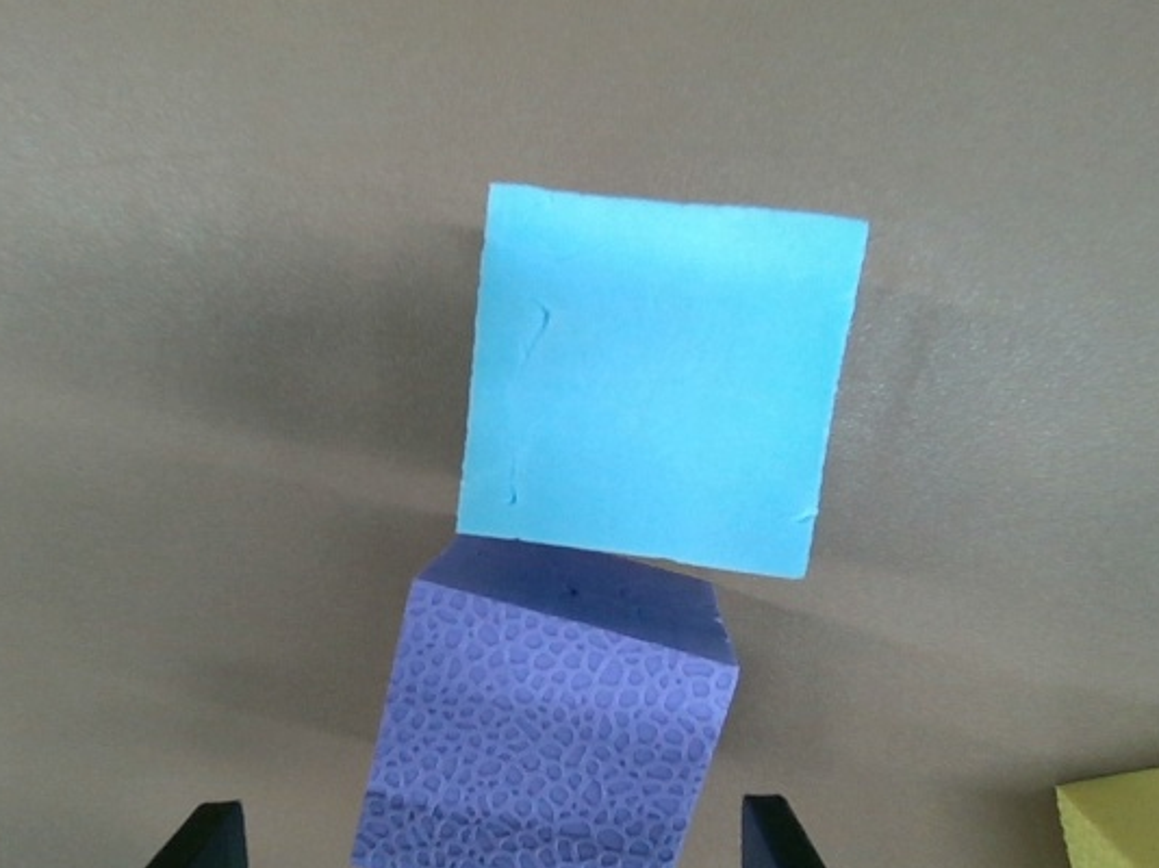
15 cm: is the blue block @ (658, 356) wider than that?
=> No.
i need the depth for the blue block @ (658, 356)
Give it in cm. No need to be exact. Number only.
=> 14
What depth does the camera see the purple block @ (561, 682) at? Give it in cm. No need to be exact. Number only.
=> 15
